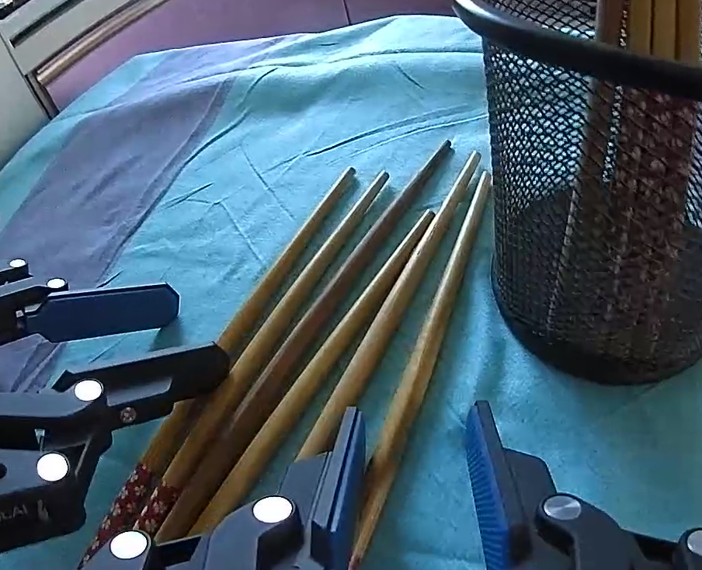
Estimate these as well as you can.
Estimate depth: the cup at column 642, row 202. I need it in centimeters. Return JSON.
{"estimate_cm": 7.2}

Pixel column 334, row 182 is how far from the camera, in centimeters? Return JSON.
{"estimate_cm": 19.8}

Measure the cup at column 642, row 202 to pixel column 26, row 105, straight line. I need it in centimeters. Return JSON.
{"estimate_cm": 58.8}

Pixel column 523, row 519 closer than 20cm to the lens? Return JSON.
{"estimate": true}

Looking at this photo, what's the depth of pixel column 473, row 448, in centimeters? Return JSON.
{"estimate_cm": 10.3}

the depth at pixel column 347, row 397, in centimeters? Return JSON.
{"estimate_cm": 13.1}

Could you tell me how far apart pixel column 347, row 397 and pixel column 473, row 448 really are, in centimeters? Return JSON.
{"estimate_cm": 4.1}

